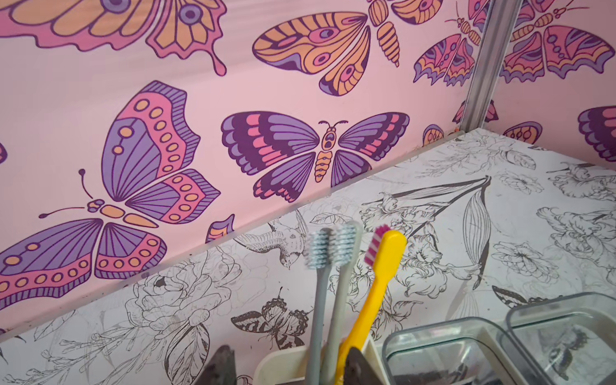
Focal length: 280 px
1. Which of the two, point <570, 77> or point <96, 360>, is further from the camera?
point <570, 77>
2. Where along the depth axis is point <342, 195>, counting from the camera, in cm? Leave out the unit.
47.3
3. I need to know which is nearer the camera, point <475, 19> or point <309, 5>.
point <309, 5>
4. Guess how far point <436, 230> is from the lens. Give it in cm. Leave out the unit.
39.6
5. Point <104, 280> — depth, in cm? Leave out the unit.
35.5
